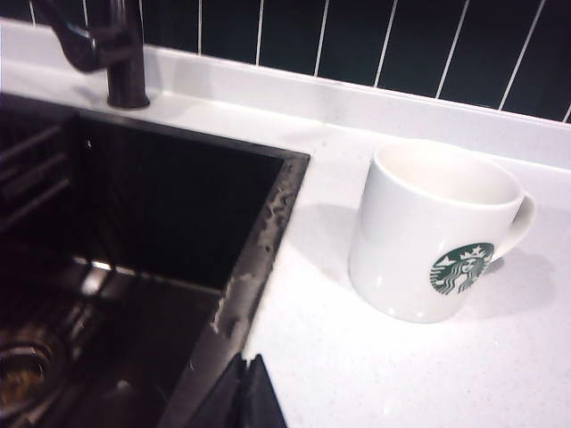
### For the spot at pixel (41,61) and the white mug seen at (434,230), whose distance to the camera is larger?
The spot at pixel (41,61) is further.

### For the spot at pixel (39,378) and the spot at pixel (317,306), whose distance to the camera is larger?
The spot at pixel (39,378) is further.

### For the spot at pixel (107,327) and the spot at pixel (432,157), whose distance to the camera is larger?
The spot at pixel (107,327) is further.

